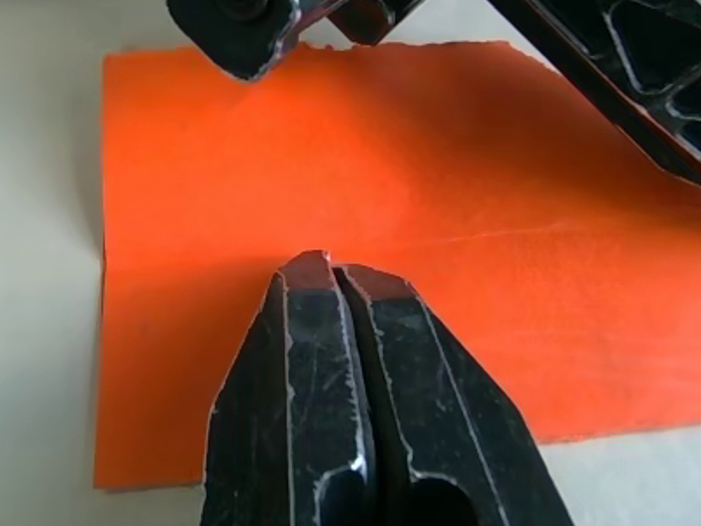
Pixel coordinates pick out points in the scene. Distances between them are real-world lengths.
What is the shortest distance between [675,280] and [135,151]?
9.5cm

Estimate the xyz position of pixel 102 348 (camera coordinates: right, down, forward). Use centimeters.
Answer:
(-3.8, 1.3, 10.3)

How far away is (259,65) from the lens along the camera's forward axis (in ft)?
0.279

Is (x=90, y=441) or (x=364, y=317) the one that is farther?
(x=90, y=441)

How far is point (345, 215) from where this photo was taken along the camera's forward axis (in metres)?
0.114

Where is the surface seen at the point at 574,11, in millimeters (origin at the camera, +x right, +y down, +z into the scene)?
(34, -38, 104)

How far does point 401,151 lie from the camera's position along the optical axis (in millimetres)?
123

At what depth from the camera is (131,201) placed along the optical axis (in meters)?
0.114

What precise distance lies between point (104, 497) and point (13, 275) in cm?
4.0

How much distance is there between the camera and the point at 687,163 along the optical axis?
4.33 inches

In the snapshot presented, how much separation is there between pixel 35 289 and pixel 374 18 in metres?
0.074

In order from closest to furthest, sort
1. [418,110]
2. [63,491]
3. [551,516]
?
[551,516] < [63,491] < [418,110]

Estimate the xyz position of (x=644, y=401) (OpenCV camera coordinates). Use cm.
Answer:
(4.4, 2.0, 10.8)

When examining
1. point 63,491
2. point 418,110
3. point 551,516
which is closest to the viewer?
point 551,516

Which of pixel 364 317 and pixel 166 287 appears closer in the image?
pixel 364 317

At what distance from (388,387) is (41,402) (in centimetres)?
6.1

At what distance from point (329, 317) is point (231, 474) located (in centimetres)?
1.9

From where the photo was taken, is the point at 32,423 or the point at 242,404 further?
the point at 32,423

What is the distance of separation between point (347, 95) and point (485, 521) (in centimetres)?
8.9

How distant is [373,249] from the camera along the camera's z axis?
4.34 inches

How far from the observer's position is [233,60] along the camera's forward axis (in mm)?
86

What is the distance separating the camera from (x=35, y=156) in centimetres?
12.1

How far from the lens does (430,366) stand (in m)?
0.071
